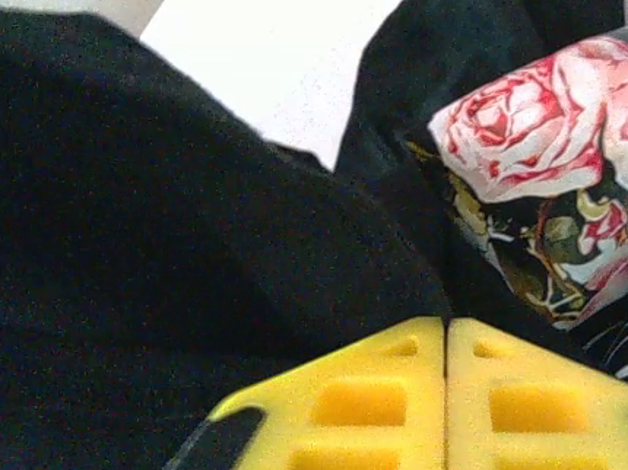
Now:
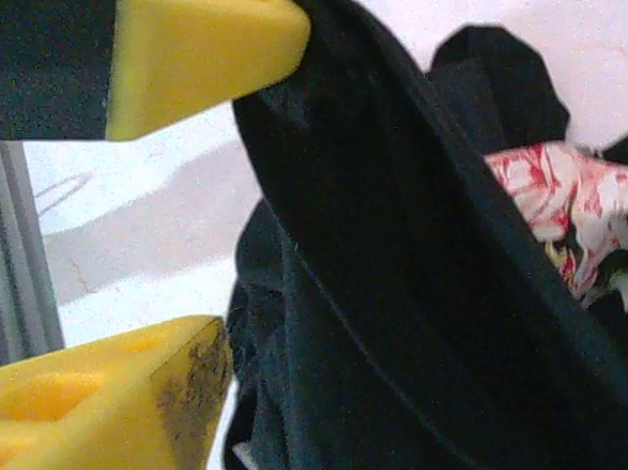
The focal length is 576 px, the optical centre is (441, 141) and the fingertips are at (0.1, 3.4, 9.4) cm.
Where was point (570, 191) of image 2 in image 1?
[597, 116]
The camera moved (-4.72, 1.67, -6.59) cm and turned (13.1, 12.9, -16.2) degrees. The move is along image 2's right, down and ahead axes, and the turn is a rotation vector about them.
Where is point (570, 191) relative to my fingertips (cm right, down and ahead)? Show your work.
Match in image 1: (597, 116)
Lens distortion: small
Without the rotation = (597, 116) rotated by (-13.1, -12.9, 16.2) degrees = (449, 273)
Parallax in x = 449 - 570 = -121 px
Pixels from centre = 449 - 441 = 8 px
Depth = (focal length · move right - pixels from centre · move ahead) / parallax = (576 · (-4.72) - 8 · (-6.59)) / (-121) = (-2718.72 - (-52.72)) / (-121) = -2666 / (-121) = 22.0 cm
Right of the camera = (x - centre x) · depth / focal length = (570 - 441) · 22.0 / 576 = 4.9 cm
Down from the camera = (y - centre y) · depth / focal length = (191 - 141) · 22.0 / 576 = 1.9 cm
Offset = (right, down, depth) - fingertips = (4.9, 1.9, 22.0) - (0.1, 3.4, 9.4) = (4.8, -1.5, 12.6) cm
Is that point where the fingertips would close? no
